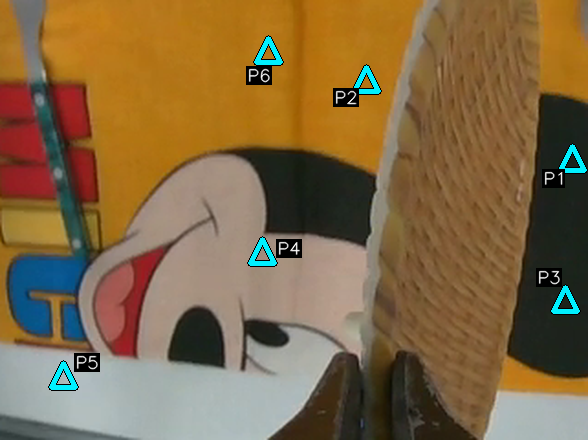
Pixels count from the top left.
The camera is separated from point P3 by 0.396m.
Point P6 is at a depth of 0.428m.
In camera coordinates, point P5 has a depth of 0.520m.
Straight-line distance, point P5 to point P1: 0.370m.
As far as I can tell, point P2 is 0.413m from the camera.
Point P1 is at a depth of 0.382m.
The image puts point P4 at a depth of 0.452m.
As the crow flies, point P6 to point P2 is 0.061m.
